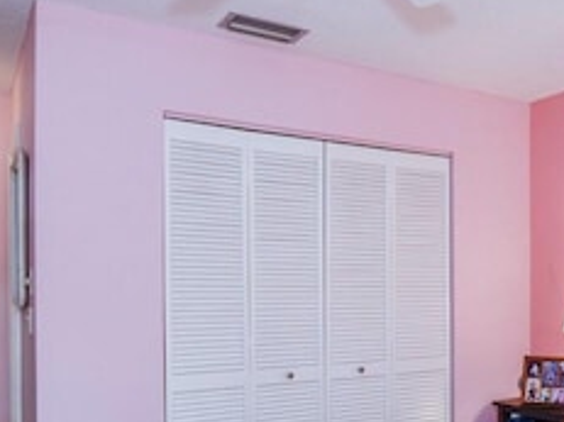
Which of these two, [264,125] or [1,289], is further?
[1,289]

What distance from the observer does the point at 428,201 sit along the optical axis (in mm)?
4038

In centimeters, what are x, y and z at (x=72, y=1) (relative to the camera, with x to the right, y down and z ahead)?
(-76, -79, 334)

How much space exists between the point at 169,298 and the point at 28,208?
65cm

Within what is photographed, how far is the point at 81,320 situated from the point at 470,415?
207 cm

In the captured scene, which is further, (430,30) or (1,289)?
(1,289)

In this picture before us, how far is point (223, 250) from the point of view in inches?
141

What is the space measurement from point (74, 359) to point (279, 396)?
3.00ft

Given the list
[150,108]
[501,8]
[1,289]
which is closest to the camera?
[501,8]

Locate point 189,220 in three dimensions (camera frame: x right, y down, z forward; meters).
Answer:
(-0.37, 0.06, 3.55)

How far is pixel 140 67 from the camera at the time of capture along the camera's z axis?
351 centimetres

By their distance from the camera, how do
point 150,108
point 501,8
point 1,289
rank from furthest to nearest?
point 1,289, point 150,108, point 501,8

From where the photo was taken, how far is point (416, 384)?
3.94m

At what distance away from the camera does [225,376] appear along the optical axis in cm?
355

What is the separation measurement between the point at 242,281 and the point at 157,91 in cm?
90

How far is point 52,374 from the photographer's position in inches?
128

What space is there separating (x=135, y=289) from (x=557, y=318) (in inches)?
86.9

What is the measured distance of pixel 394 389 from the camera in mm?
3888

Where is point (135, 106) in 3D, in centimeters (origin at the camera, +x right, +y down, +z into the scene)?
(-57, -42, 349)

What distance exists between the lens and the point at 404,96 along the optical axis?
4.00m

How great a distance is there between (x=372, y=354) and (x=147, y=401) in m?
1.12

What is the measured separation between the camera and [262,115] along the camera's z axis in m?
3.69
